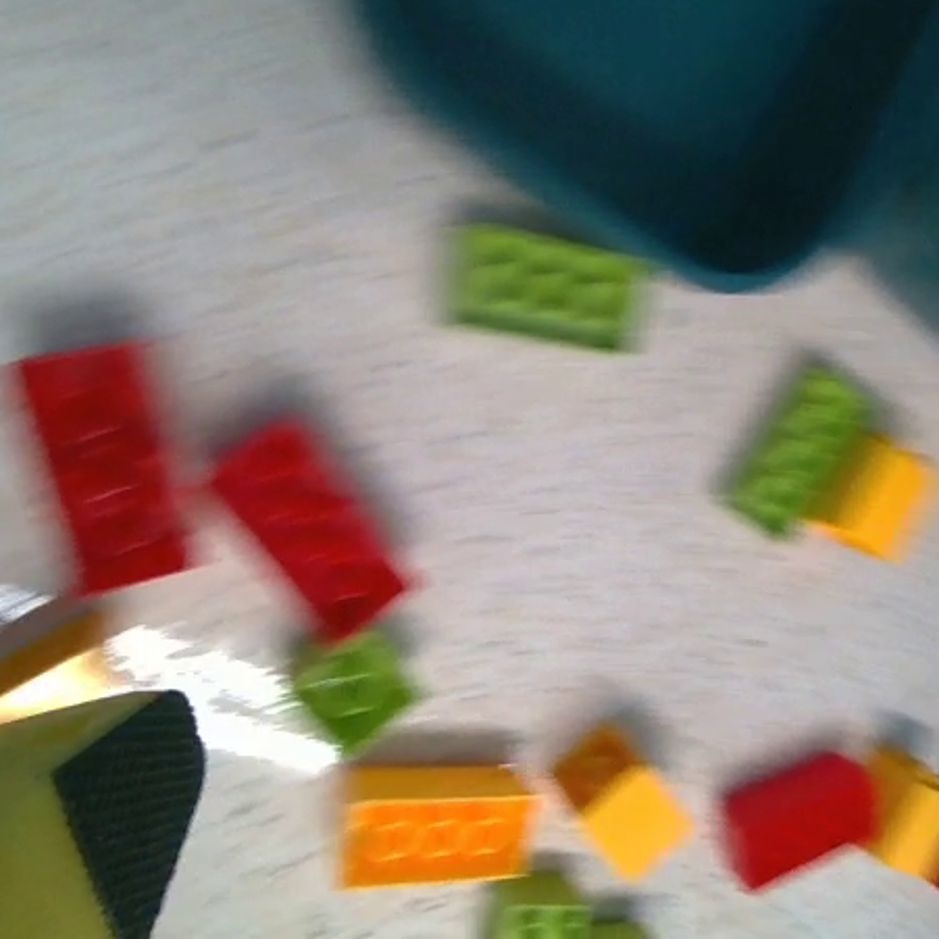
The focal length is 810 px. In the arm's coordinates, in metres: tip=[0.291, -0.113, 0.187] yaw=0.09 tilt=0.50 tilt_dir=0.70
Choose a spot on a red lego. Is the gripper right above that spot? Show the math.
Red lego: at (86, 396)
Going straight down, the gripper lands at: (341, 448)
Offset right in the image ~ -0.066 m
Offset up in the image ~ 0.023 m
Image right, in the arm's axes = (cos(yaw), sin(yaw)) = (cos(0.09), sin(0.09)) = (0.996, 0.090)
Image up, in the arm's axes = (-sin(yaw), cos(yaw)) = (-0.090, 0.996)
Move = offset right * image right + offset up * image up = -0.066 * (0.996, 0.090) + 0.023 * (-0.090, 0.996) = (-0.068, 0.017) m
Target = tip + move = (0.291, -0.113) + (-0.068, 0.017) = (0.223, -0.096) m
Distance to move = sqrt((-0.068)**2 + 0.017**2) = 0.070 m
Lined up (within 0.02 m)? 0.070 >= 0.02, so no
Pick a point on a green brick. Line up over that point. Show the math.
Green brick: at (521, 282)
Going straight down, the gripper lands at: (341, 448)
Offset right in the image ~ 0.056 m
Offset up in the image ~ 0.051 m
Image right, in the arm's axes = (cos(yaw), sin(yaw)) = (cos(0.09), sin(0.09)) = (0.996, 0.090)
Image up, in the arm's axes = (-sin(yaw), cos(yaw)) = (-0.090, 0.996)
Move = offset right * image right + offset up * image up = 0.056 * (0.996, 0.090) + 0.051 * (-0.090, 0.996) = (0.051, 0.056) m
Target = tip + move = (0.291, -0.113) + (0.051, 0.056) = (0.342, -0.057) m
Distance to move = sqrt(0.051**2 + 0.056**2) = 0.076 m
Lined up to begin with (within 0.02 m)? 0.076 >= 0.02, so no
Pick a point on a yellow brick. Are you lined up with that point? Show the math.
Yellow brick: at (877, 502)
Going straight down, the gripper lands at: (341, 448)
Offset right in the image ~ 0.185 m
Offset up in the image ~ -0.030 m
Image right, in the arm's axes = (cos(yaw), sin(yaw)) = (cos(0.09), sin(0.09)) = (0.996, 0.090)
Image up, in the arm's axes = (-sin(yaw), cos(yaw)) = (-0.090, 0.996)
Move = offset right * image right + offset up * image up = 0.185 * (0.996, 0.090) + (-0.030) * (-0.090, 0.996) = (0.187, -0.013) m
Target = tip + move = (0.291, -0.113) + (0.187, -0.013) = (0.478, -0.126) m
Distance to move = sqrt(0.187**2 + (-0.013)**2) = 0.187 m
Lined up (within 0.02 m)? 0.187 >= 0.02, so no
